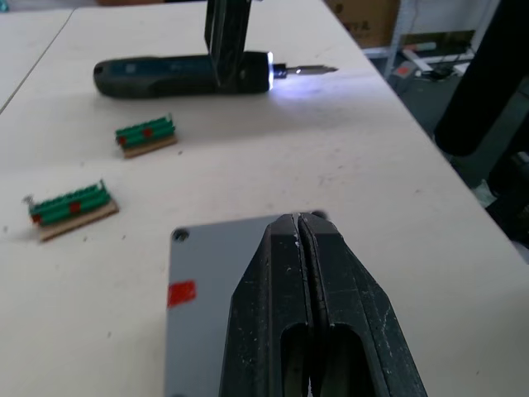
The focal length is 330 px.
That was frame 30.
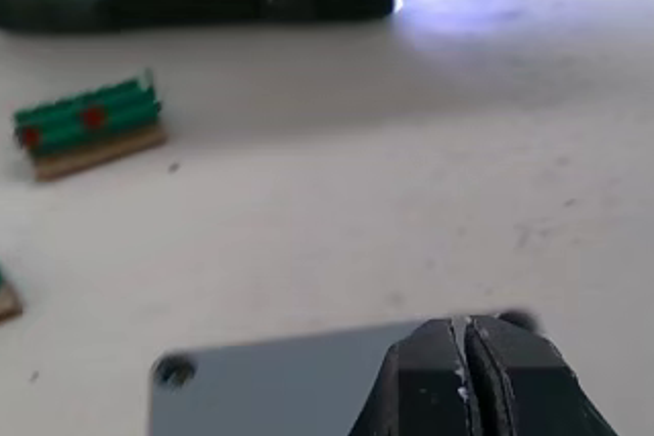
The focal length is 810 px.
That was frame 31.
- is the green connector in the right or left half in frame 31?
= left
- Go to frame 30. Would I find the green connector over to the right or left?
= left
